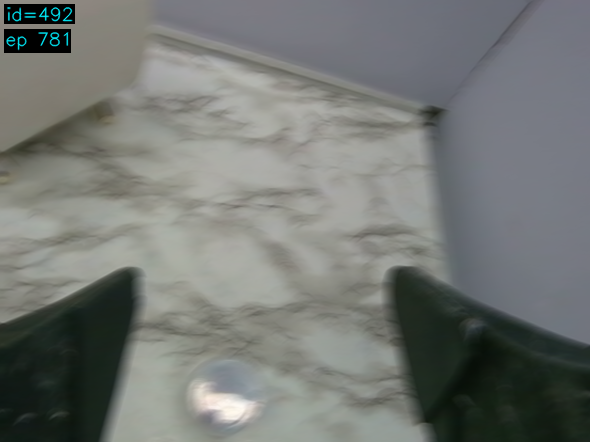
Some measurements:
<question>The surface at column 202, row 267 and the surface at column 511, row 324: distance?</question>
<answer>My estimate is 14.2 inches.</answer>
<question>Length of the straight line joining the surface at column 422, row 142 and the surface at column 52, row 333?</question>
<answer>23.9 inches or so.</answer>
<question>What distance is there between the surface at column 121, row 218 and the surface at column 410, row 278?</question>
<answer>It's about 14.2 inches.</answer>
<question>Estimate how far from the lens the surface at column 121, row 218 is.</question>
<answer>16.6 inches from the camera.</answer>
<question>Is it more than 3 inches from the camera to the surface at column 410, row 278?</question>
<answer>yes</answer>
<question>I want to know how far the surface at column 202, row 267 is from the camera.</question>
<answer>About 16.7 inches.</answer>
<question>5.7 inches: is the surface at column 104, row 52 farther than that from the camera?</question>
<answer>yes</answer>
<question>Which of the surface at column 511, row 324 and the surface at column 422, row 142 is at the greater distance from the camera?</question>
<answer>The surface at column 422, row 142 lies farther out.</answer>
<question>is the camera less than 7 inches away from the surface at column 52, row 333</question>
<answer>yes</answer>
